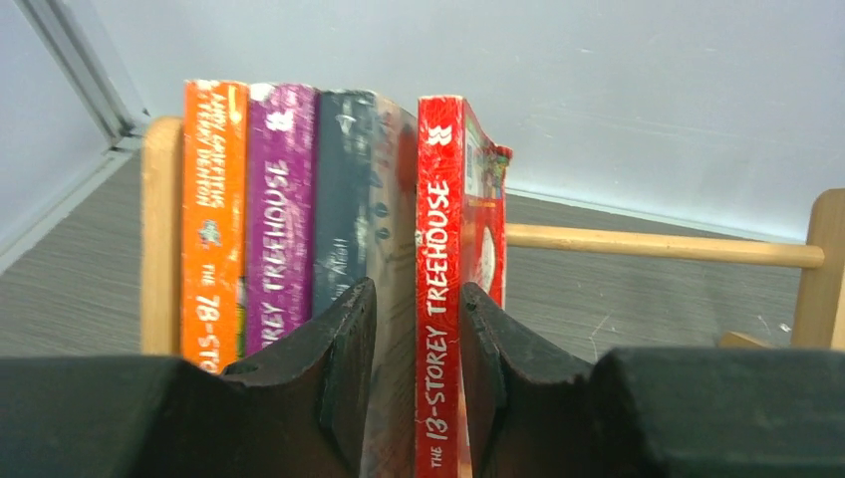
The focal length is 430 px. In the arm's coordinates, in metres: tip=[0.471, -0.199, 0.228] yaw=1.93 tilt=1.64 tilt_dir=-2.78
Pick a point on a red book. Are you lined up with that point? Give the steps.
Red book: at (461, 166)
Spot straight below the gripper: (415, 293)
Error right in the image ≈ 0.013 m
Error up in the image ≈ 0.022 m
Image right, in the arm's axes = (cos(yaw), sin(yaw)) = (cos(1.93), sin(1.93)) = (-0.352, 0.936)
Image up, in the arm's axes = (-sin(yaw), cos(yaw)) = (-0.936, -0.352)
Move = error right * image right + error up * image up = 0.013 * (-0.352, 0.936) + 0.022 * (-0.936, -0.352) = (-0.025, 0.004) m
Target = tip + move = (0.471, -0.199) + (-0.025, 0.004) = (0.446, -0.195) m
Distance to move = sqrt((-0.025)^2 + 0.004^2) = 0.025 m
Lined up (within 0.02 m)? 0.025 >= 0.02, so no
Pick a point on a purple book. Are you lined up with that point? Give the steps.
Purple book: at (283, 104)
Spot straight below the gripper: (415, 293)
Error right in the image ≈ -0.048 m
Error up in the image ≈ 0.046 m
Image right, in the arm's axes = (cos(yaw), sin(yaw)) = (cos(1.93), sin(1.93)) = (-0.352, 0.936)
Image up, in the arm's axes = (-sin(yaw), cos(yaw)) = (-0.936, -0.352)
Move = error right * image right + error up * image up = -0.048 * (-0.352, 0.936) + 0.046 * (-0.936, -0.352) = (-0.026, -0.061) m
Target = tip + move = (0.471, -0.199) + (-0.026, -0.061) = (0.445, -0.260) m
Distance to move = sqrt((-0.026)^2 + (-0.061)^2) = 0.066 m
Lined up (within 0.02 m)? 0.066 >= 0.02, so no
